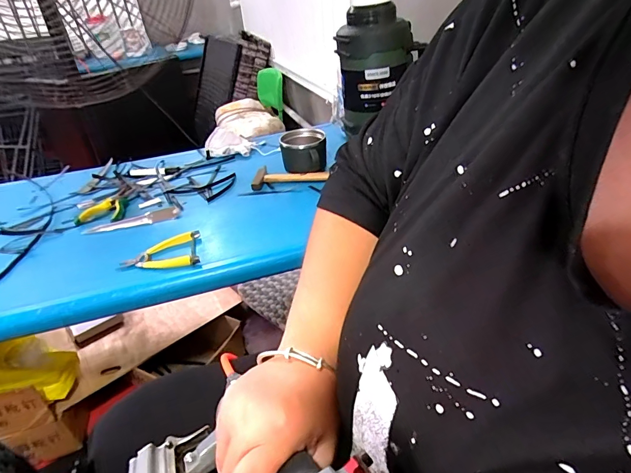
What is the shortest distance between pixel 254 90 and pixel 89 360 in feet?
5.695

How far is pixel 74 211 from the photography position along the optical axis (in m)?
0.846

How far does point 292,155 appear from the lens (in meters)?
0.866

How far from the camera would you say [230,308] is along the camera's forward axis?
3.568ft

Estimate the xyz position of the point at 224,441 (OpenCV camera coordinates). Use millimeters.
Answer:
(-59, 132, 247)

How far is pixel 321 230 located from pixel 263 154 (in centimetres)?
71.0

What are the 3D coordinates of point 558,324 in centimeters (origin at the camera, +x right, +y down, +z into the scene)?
(10.3, 3.7, 16.1)

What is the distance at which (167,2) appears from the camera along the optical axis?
3.271 ft

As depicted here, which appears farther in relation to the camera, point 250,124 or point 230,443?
point 250,124

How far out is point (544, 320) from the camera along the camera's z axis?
165 mm

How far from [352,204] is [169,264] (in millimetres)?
384

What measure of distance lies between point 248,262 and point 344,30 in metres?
0.490

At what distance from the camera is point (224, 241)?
69.2 cm

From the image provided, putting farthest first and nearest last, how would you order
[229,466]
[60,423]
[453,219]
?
[60,423] > [229,466] > [453,219]

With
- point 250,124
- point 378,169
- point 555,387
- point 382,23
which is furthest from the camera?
point 250,124

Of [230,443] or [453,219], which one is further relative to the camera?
[230,443]

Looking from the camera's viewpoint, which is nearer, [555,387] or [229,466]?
[555,387]

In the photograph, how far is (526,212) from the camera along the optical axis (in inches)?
6.85

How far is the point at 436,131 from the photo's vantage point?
0.265 meters

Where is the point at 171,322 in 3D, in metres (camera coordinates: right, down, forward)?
(-0.390, 0.234, 1.035)

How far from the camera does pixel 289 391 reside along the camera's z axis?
0.823ft

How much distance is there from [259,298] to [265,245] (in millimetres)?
456

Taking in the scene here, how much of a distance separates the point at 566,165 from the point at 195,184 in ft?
2.776
